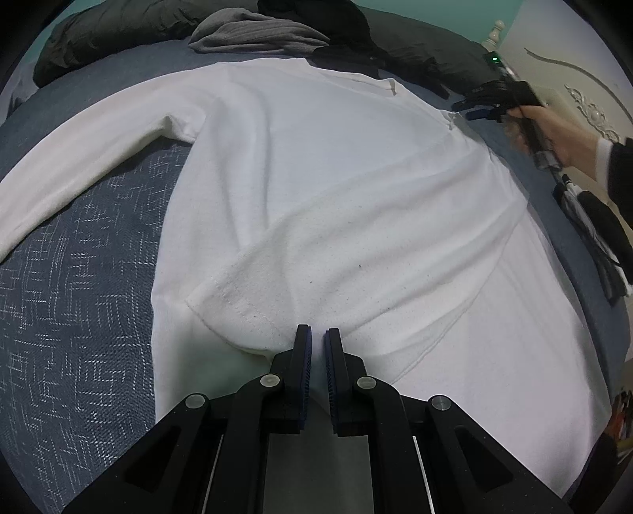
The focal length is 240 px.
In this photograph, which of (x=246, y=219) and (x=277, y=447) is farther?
(x=246, y=219)

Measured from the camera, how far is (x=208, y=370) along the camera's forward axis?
9.6 centimetres

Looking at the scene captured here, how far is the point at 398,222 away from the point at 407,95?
0.348m

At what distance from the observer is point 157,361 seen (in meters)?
0.087

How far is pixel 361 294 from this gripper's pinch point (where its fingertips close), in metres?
0.033

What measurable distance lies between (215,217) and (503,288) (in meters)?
0.222

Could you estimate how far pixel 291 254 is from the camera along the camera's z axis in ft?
0.429

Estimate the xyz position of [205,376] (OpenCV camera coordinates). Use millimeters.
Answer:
(-50, 48, 95)

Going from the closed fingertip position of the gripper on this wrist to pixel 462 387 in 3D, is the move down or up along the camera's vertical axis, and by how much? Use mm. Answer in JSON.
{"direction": "down", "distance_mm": 40}

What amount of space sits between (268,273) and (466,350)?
0.135 meters

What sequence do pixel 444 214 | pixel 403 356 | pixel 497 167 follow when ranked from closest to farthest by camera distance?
pixel 403 356 → pixel 444 214 → pixel 497 167

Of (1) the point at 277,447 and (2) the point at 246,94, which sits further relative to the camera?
(2) the point at 246,94

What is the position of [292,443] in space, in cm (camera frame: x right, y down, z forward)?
(-1.1, 8.1, 9.4)

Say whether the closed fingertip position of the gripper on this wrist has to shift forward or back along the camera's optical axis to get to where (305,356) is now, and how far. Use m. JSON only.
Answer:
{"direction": "back", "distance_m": 0.038}

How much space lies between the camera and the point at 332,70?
0.991ft

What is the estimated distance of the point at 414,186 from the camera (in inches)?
7.33

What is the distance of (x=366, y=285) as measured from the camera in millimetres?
135

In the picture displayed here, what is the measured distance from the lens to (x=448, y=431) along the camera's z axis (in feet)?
0.167

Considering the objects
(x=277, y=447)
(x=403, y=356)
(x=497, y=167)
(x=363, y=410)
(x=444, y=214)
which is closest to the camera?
(x=363, y=410)

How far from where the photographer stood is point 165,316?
95 millimetres

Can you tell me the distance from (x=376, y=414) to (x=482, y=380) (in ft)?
0.392

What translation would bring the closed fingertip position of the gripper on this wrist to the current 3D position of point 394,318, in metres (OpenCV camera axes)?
(0.044, -0.008, 0.001)

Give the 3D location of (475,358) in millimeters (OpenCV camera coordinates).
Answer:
(108, 60, 133)

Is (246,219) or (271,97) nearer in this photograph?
(246,219)

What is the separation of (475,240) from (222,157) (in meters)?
0.211

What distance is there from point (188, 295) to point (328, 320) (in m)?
0.070

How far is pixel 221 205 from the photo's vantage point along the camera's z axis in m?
0.130
